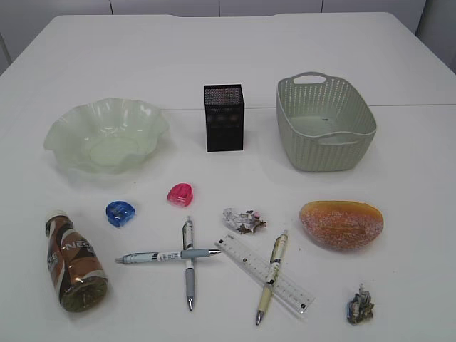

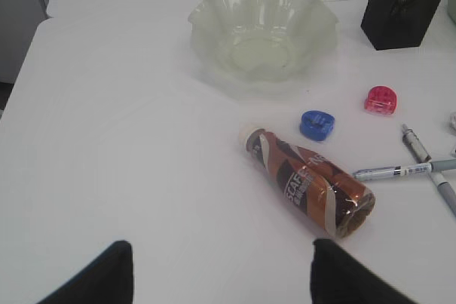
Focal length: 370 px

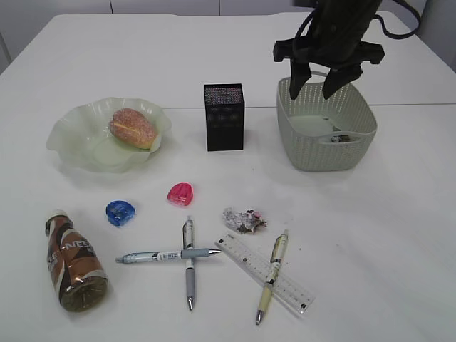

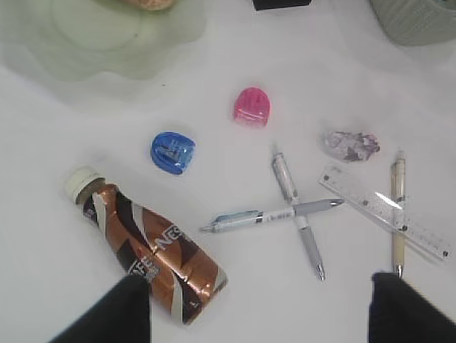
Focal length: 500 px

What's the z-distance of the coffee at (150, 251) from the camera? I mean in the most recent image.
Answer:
around 41.4 cm
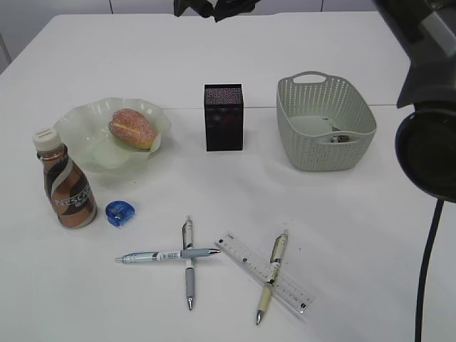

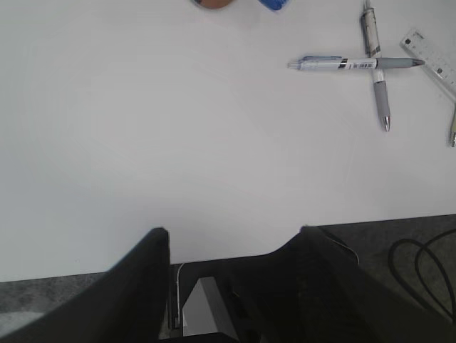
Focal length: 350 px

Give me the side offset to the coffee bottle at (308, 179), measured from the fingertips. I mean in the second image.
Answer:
8.8 cm right
